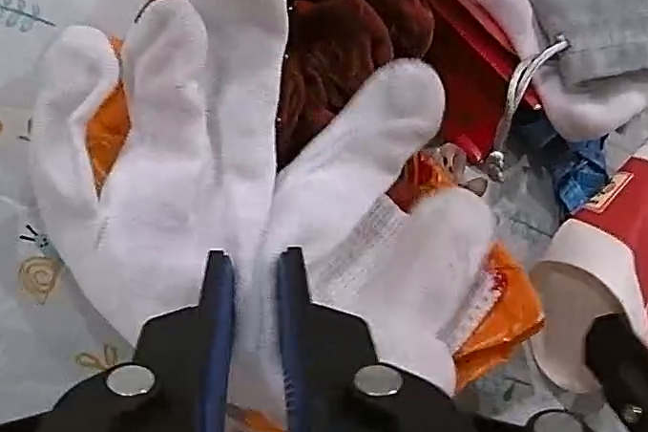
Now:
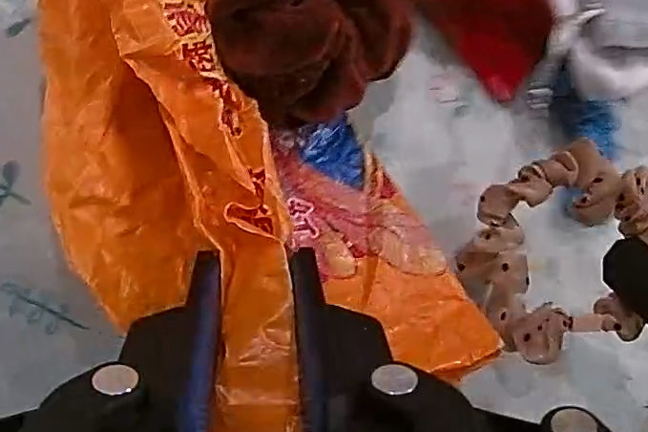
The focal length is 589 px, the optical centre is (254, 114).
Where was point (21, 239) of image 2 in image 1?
out of view
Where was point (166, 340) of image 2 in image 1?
on the gripper
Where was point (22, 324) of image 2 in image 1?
out of view
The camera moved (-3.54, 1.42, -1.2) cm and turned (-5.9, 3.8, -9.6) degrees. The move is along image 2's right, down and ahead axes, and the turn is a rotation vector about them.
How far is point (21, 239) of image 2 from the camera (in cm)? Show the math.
Same point in image 1: out of view, so can't triangulate
Depth by eye ≈ 14.8 cm
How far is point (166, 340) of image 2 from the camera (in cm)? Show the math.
Same point in image 1: it moves with the camera, so can't triangulate
Depth by eye ≈ 8.9 cm
